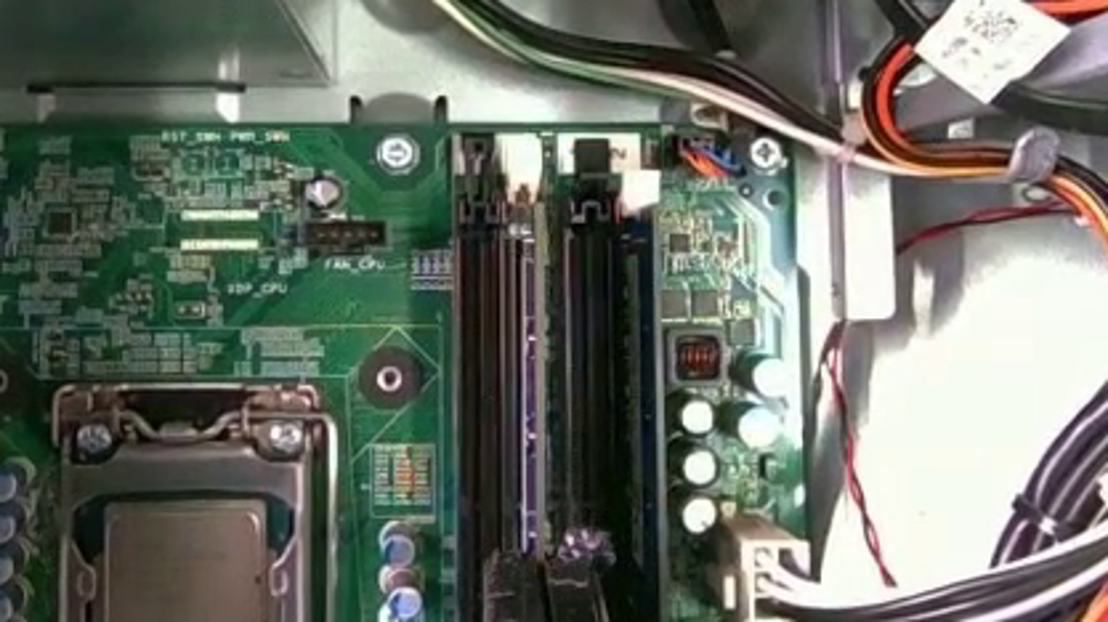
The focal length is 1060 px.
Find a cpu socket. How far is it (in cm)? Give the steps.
Location: (184, 583)
Edge pixels: (62, 566), (327, 561)
Apparent span = √((327 - 62)² + (566 - 561)²) = 265 px
Actual span ≈ 4.9 cm
Distance = focal length · actual span / apparent span = 1060 · 4.9 / 265 = 19.6 cm
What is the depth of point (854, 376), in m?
0.219
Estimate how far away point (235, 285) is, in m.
0.205
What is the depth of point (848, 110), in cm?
21.5
